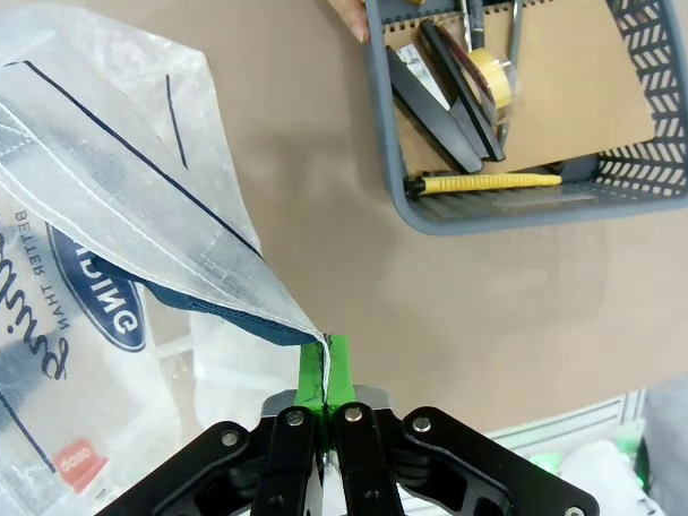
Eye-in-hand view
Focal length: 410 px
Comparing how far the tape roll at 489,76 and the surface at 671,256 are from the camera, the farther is the surface at 671,256.
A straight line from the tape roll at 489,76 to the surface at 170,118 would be 25.4 cm long.
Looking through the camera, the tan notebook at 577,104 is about 28.4 cm away.
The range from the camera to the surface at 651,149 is 25.5 cm.
